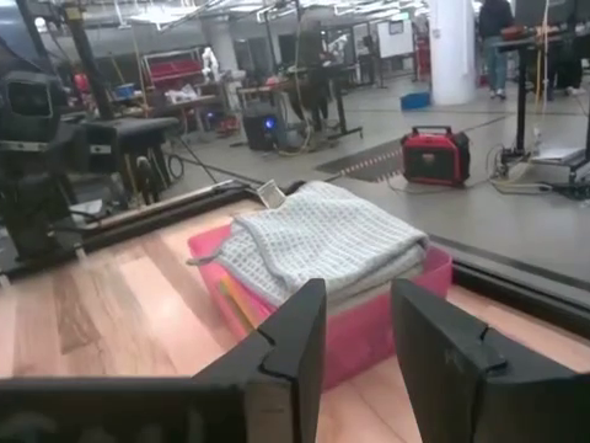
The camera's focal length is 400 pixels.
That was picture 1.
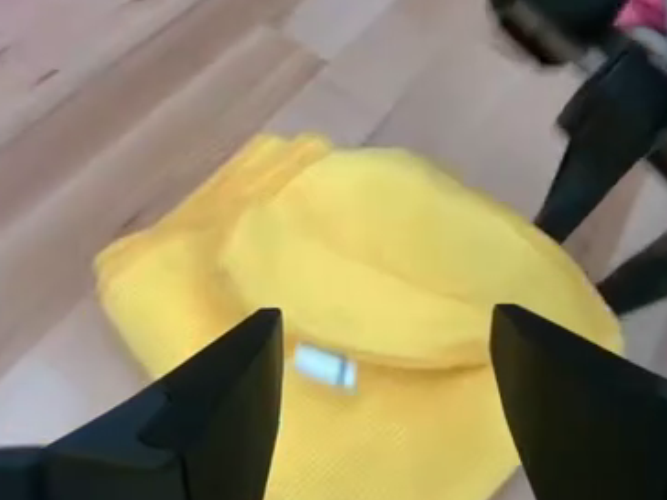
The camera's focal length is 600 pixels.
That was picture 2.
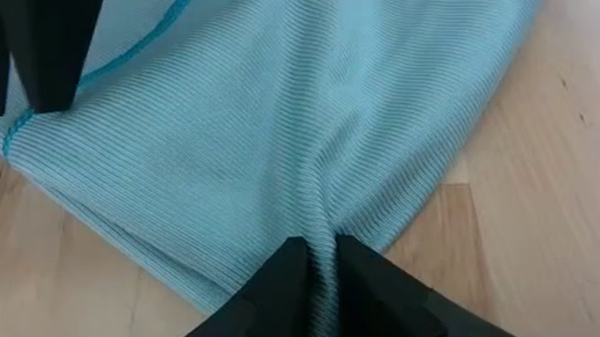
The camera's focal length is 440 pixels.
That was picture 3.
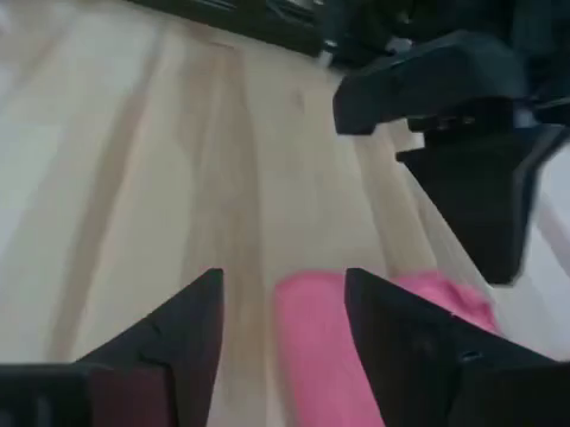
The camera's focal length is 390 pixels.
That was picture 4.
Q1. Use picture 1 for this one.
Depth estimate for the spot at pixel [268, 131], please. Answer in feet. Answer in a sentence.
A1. The camera sees the spot at pixel [268, 131] at a depth of 16.5 feet.

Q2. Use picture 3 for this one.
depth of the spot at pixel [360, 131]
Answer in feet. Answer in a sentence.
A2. Relative to the camera, the spot at pixel [360, 131] sits at a depth of 0.4 feet.

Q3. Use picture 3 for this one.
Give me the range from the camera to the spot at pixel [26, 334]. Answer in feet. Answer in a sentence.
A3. The estimated depth of the spot at pixel [26, 334] from the camera is 0.3 feet.

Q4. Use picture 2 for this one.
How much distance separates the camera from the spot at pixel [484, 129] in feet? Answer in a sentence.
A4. The spot at pixel [484, 129] lies at roughly 1.1 feet from the camera.

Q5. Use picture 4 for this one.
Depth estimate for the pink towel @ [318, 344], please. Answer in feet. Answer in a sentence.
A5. The estimated depth of the pink towel @ [318, 344] from the camera is 0.7 feet.

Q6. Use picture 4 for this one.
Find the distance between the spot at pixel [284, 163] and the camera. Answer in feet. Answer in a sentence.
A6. The distance from the camera to the spot at pixel [284, 163] is 1.0 feet.

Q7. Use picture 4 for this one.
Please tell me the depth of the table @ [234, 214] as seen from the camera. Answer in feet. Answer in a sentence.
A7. The z-distance from the camera to the table @ [234, 214] is 0.8 feet.

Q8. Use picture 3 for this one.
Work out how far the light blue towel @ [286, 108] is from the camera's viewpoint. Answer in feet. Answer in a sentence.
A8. The camera is separated from the light blue towel @ [286, 108] by 0.4 feet.

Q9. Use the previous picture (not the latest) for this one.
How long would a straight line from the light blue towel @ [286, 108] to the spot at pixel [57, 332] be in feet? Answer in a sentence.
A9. The 3D distance between the light blue towel @ [286, 108] and the spot at pixel [57, 332] comes to 0.3 feet.

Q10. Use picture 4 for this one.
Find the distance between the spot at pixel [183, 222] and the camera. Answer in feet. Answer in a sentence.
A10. Judging by eye, the spot at pixel [183, 222] is 0.7 feet from the camera.

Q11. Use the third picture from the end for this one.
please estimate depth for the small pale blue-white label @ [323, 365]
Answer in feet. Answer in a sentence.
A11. The small pale blue-white label @ [323, 365] lies at roughly 0.7 feet from the camera.

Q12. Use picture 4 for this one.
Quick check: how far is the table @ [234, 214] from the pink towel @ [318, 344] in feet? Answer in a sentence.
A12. The vector from the table @ [234, 214] to the pink towel @ [318, 344] has a length of 0.3 feet.

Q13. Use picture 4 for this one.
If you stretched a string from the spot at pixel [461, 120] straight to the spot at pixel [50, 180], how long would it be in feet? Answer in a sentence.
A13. The distance from the spot at pixel [461, 120] to the spot at pixel [50, 180] is 0.7 feet.

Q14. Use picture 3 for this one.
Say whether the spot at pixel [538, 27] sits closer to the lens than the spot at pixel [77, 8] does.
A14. No.

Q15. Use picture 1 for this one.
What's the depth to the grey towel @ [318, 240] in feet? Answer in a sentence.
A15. Relative to the camera, the grey towel @ [318, 240] sits at a depth of 1.2 feet.

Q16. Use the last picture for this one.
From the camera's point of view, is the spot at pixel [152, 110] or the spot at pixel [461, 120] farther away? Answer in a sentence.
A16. Looking at the spot at pixel [461, 120] and the spot at pixel [152, 110], the one further back is the spot at pixel [152, 110].

